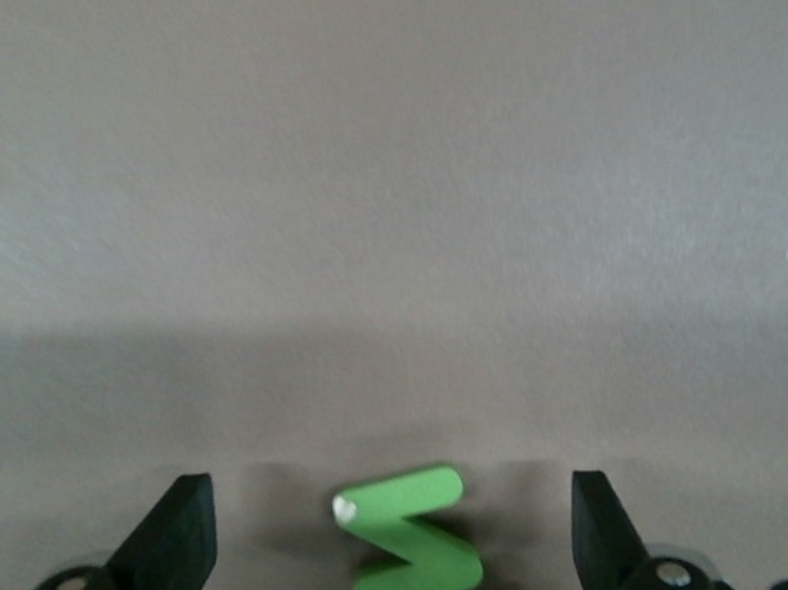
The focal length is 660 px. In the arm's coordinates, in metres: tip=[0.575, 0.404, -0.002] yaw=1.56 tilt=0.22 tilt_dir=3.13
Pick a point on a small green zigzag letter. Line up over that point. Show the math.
Small green zigzag letter: at (407, 540)
Going straight down, the gripper lands at: (392, 487)
Gap right in the image: about 0.004 m
Gap up in the image: about -0.011 m
Image right, in the arm's axes = (cos(yaw), sin(yaw)) = (cos(1.56), sin(1.56)) = (0.011, 1.000)
Image up, in the arm's axes = (-sin(yaw), cos(yaw)) = (-1.000, 0.011)
Move = gap right * image right + gap up * image up = 0.004 * (0.011, 1.000) + (-0.011) * (-1.000, 0.011) = (0.011, 0.004) m
Goal = tip + move = (0.575, 0.404) + (0.011, 0.004) = (0.586, 0.408) m
Distance to move = sqrt(0.011^2 + 0.004^2) = 0.012 m
Lined up to begin with (within 0.02 m)? 0.012 < 0.02, so yes
